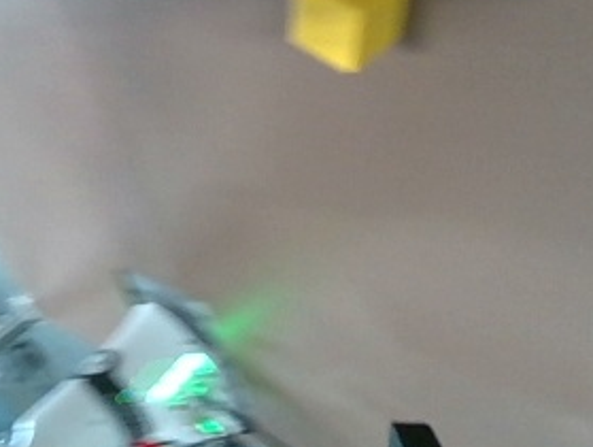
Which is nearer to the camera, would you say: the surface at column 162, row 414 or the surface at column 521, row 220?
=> The surface at column 521, row 220 is nearer the lens.
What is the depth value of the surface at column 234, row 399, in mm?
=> Around 1123 millimeters.
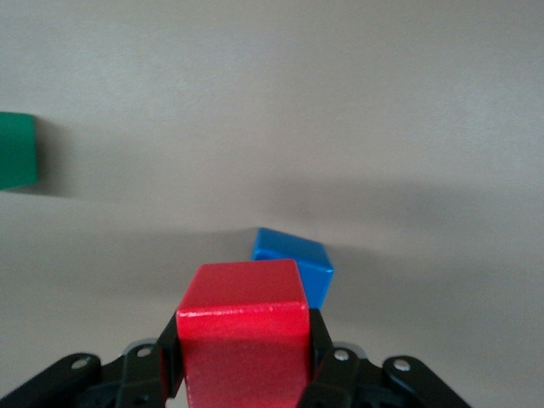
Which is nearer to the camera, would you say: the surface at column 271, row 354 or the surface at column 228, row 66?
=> The surface at column 271, row 354 is nearer the lens.
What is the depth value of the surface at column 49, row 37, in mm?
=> Around 220 millimeters.
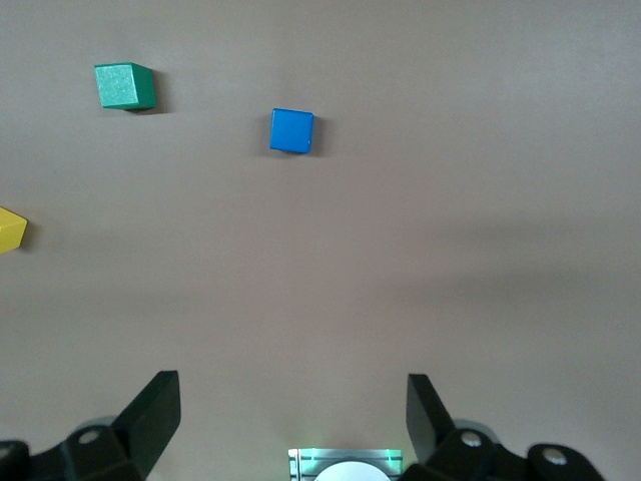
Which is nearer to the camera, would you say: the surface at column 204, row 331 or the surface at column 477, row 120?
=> The surface at column 477, row 120 is nearer the lens.
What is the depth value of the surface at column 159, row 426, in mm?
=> Around 131 millimeters.
